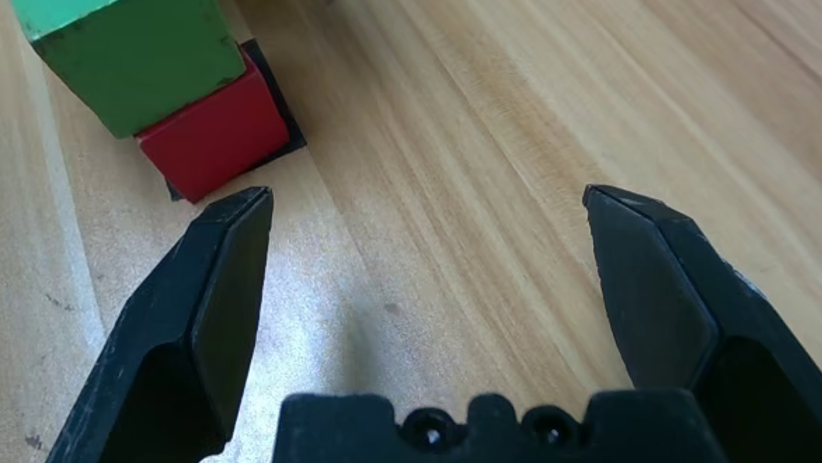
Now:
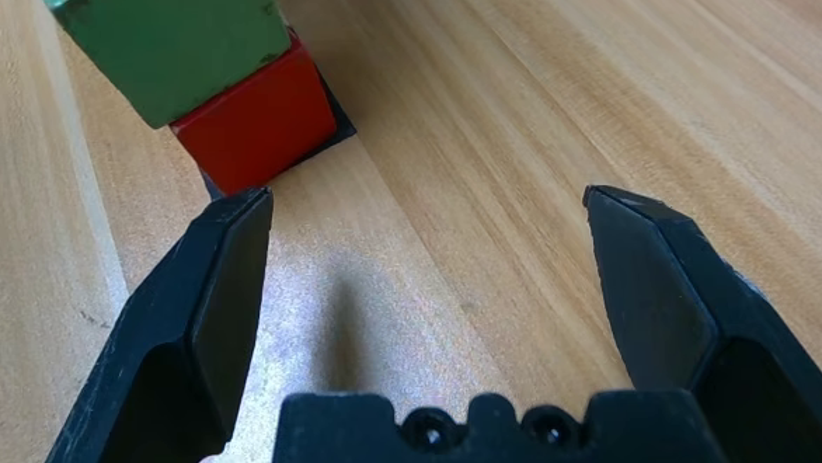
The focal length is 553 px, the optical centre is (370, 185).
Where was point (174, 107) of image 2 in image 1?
[138, 121]
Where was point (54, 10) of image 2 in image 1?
[31, 41]
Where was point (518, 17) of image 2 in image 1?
[461, 46]
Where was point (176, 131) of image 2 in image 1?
[139, 141]
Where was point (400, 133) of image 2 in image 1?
[346, 148]
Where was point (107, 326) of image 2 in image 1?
[71, 309]
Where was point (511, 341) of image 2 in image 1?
[424, 339]
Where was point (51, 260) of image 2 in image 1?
[20, 246]
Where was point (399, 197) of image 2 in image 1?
[339, 206]
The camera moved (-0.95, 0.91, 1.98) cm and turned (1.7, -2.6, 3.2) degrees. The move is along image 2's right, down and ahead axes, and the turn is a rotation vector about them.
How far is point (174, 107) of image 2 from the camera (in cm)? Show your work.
Match in image 1: (138, 121)
Lens distortion: small
With the camera's turn undone = (138, 121) rotated by (-1.7, 2.6, -3.2) degrees = (165, 151)
Disparity in y = 151 - 107 = 44 px
Pixels from centre = 151 - 185 = -34 px
Depth = (focal length * move down - pixels from centre * move ahead) / disparity = (553 * 0.91 - (-34) * 1.98) / 44 = (503.23 - (-67.32)) / 44 = 570.55 / 44 = 13.0 cm
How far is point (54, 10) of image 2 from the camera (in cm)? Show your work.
Match in image 1: (31, 41)
Lens distortion: small
With the camera's turn undone = (31, 41) rotated by (-1.7, 2.6, -3.2) degrees = (60, 80)
Disparity in y = 80 - 10 = 70 px
Pixels from centre = 80 - 185 = -105 px
Depth = (focal length * move down - pixels from centre * move ahead) / disparity = (553 * 0.91 - (-105) * 1.98) / 70 = (503.23 - (-207.9)) / 70 = 711.13 / 70 = 10.2 cm
